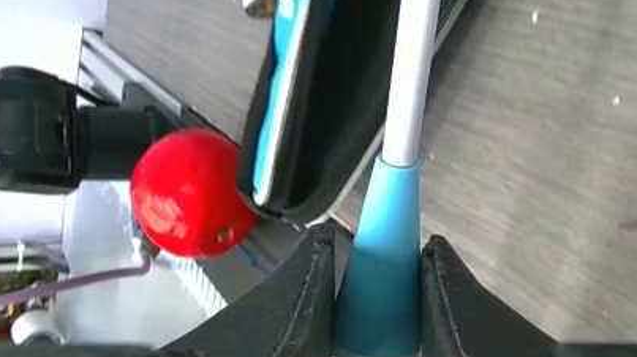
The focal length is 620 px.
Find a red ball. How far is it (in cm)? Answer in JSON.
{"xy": [192, 212], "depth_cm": 35.9}
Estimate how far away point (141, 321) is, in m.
0.576
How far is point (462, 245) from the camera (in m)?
0.268
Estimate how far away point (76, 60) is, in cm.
77.3
